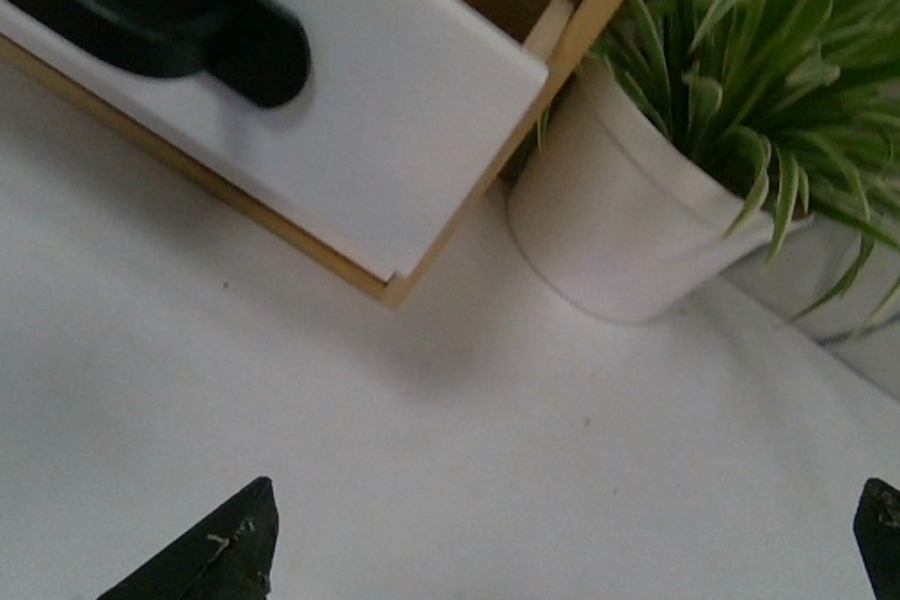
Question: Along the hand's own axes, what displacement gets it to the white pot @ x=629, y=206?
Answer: 2.7 inches to the right / 2.8 inches down / 12.7 inches forward

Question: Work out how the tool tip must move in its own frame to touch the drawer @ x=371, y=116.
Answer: 1.7 inches to the left / 1.0 inches up / 4.8 inches forward

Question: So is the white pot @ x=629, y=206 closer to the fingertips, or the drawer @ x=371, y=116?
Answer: drawer

